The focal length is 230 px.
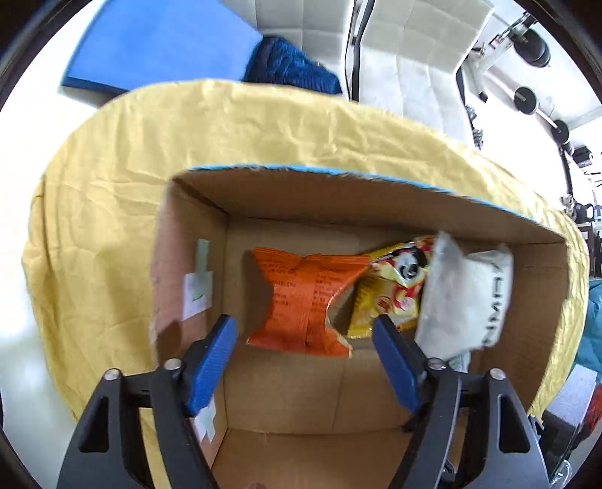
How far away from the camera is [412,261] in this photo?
170 millimetres

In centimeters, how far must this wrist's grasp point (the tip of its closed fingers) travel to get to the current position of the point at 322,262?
4.5

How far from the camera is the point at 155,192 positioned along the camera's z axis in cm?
19.6

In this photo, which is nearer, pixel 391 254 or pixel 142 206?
pixel 391 254

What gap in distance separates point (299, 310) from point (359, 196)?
0.080m

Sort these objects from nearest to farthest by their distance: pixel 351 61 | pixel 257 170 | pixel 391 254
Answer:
1. pixel 257 170
2. pixel 391 254
3. pixel 351 61

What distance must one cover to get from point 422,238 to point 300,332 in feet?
0.402

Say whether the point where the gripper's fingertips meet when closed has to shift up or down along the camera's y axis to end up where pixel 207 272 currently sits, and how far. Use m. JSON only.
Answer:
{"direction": "up", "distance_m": 0.023}

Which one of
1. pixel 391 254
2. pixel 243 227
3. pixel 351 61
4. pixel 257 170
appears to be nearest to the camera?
pixel 257 170

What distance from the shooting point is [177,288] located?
0.116 meters

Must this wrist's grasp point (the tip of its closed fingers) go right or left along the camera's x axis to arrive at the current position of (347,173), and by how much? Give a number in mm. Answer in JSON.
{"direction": "right", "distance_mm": 18}

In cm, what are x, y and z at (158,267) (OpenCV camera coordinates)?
(-7.0, 0.5, 9.7)

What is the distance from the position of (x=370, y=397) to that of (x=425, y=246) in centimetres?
16.5

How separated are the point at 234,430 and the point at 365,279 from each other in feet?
0.715

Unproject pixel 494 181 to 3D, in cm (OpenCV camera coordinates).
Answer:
(23.4, -9.1, 19.9)

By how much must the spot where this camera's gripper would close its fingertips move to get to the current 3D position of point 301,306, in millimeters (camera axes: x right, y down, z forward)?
(-1, -3, 16)

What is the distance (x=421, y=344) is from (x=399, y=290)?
6.2 cm

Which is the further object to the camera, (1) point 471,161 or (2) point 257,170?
(1) point 471,161

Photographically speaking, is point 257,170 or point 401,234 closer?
point 257,170

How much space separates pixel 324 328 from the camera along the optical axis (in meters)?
0.149

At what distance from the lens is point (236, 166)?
8.8 centimetres

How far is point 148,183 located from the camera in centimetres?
19.6

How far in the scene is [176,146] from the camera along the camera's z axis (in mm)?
197

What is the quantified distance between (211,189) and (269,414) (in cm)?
22.0

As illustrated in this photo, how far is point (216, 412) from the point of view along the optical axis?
0.170 m

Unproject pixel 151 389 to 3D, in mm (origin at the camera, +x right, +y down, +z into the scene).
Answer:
(-51, 45, 56)

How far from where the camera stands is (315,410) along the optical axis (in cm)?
20.1
